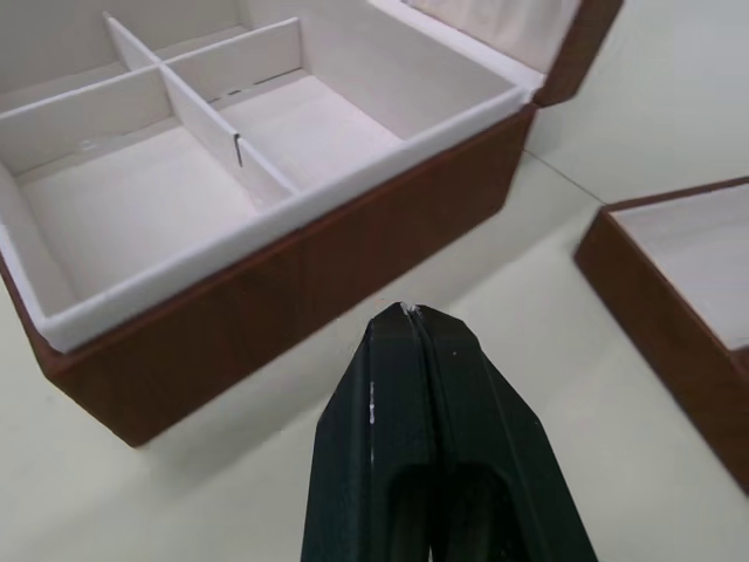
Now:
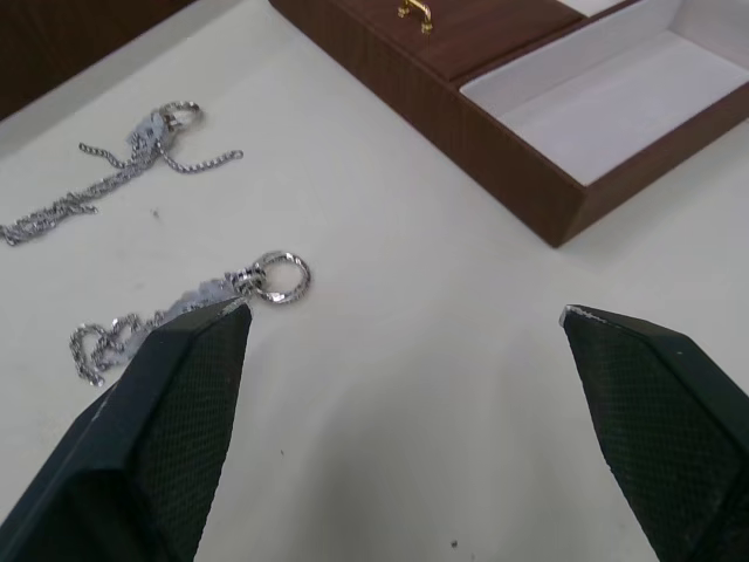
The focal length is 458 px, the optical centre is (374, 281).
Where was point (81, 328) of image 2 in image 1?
out of view
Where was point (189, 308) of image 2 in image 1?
out of view
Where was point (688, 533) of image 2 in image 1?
on the gripper
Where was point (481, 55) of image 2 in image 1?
out of view
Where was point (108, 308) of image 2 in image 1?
out of view
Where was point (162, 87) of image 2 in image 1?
hidden
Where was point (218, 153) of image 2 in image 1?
out of view
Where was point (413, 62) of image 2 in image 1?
out of view
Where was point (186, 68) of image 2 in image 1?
hidden
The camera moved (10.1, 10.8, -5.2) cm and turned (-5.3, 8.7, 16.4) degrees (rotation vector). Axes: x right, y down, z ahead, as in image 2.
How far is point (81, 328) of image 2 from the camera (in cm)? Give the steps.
Match in image 1: out of view, so can't triangulate
Estimated depth ≈ 14.0 cm
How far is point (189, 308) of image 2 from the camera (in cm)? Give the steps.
Match in image 1: out of view, so can't triangulate
Estimated depth ≈ 14.0 cm
